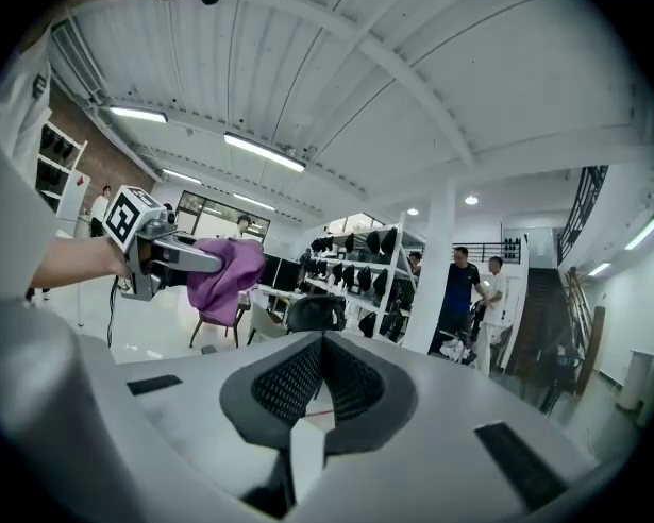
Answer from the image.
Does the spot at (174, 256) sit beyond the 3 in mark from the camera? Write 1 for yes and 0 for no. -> 1
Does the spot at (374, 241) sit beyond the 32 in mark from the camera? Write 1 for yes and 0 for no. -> 1
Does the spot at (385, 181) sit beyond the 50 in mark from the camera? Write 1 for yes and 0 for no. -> 1
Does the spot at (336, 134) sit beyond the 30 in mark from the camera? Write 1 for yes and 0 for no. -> 1
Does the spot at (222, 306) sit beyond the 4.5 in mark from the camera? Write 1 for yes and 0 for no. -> 1
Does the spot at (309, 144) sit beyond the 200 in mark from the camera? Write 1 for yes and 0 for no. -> 0
